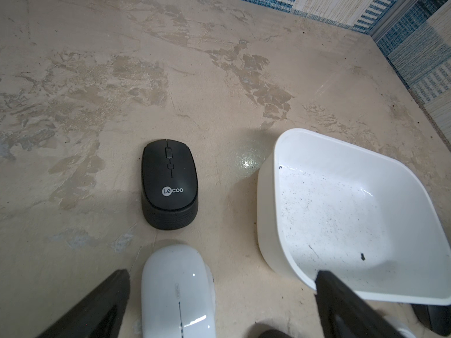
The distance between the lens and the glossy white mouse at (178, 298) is sixteen centimetres.
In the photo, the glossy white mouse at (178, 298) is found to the left of the gripper.
